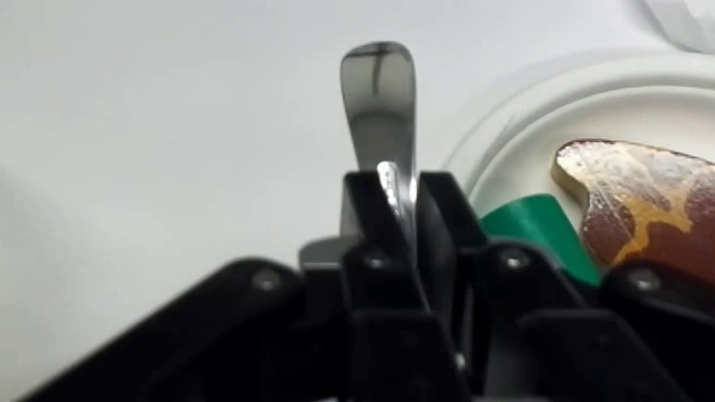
For point column 468, row 93 and the shiny metal spoon at pixel column 379, row 105, which is farther from the camera?
=> Point column 468, row 93
Point column 468, row 93 is how far from the white plate at pixel column 677, row 71 in cm?
=> Approximately 6.5 centimetres
Range to the white plate at pixel column 677, row 71 in cm?
=> Approximately 26.1 centimetres
Depth to point column 446, row 80, please. [cm]
=> Approximately 28.5 centimetres
Estimate how far from the lens point column 119, row 122 is. [cm]
=> Approximately 28.9 centimetres
Find the distance between point column 620, row 50 and the camera. [cm]
=> Approximately 28.4 centimetres
Has point column 523, row 111 got more than 40 centimetres of space between it and the camera? Return a boolean.
=> False
Where along the depth axis is point column 232, row 163, counting from the camera in cm?
=> Approximately 27.8 centimetres
